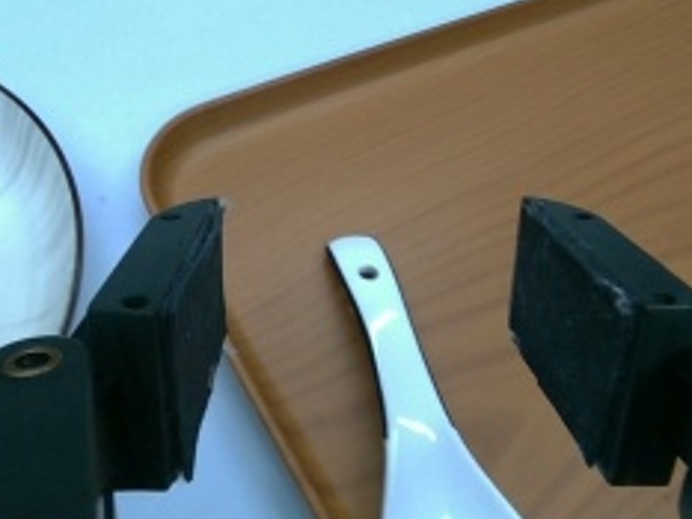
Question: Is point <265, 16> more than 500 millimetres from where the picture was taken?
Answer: no

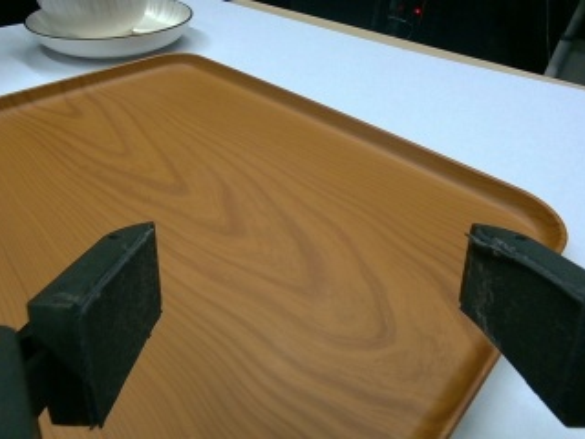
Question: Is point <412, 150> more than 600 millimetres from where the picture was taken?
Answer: no

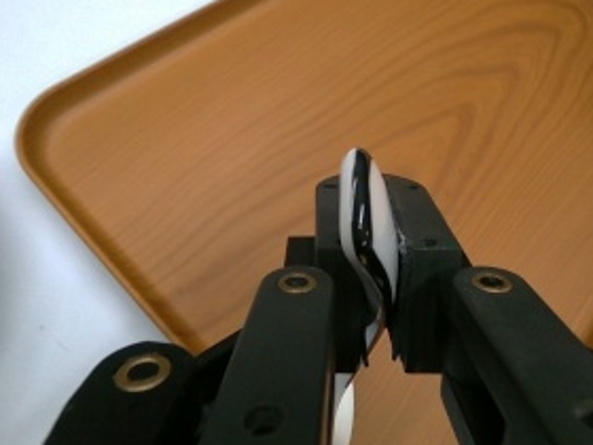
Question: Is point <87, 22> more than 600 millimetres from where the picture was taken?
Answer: no

